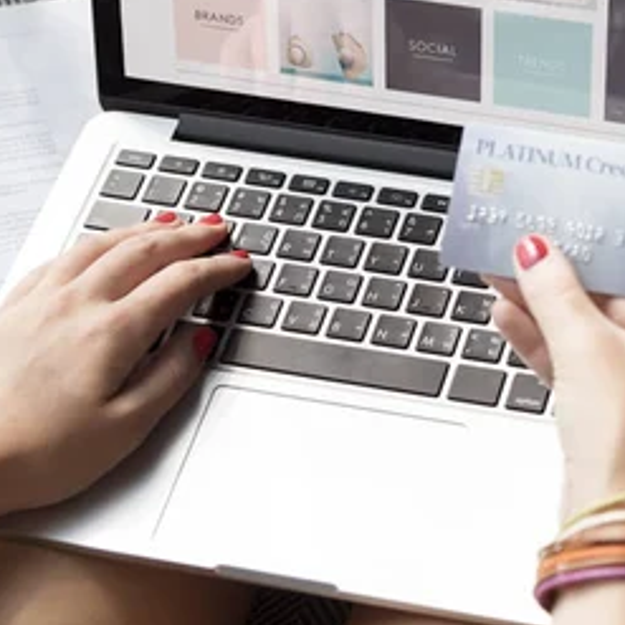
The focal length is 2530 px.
What's the camera depth reading for the spot at [277, 206]?
112.9 centimeters
The laptop keyboard — depth?
110.7 centimeters
Could you check if the credit card is closer to the camera than 180 centimeters?
Yes
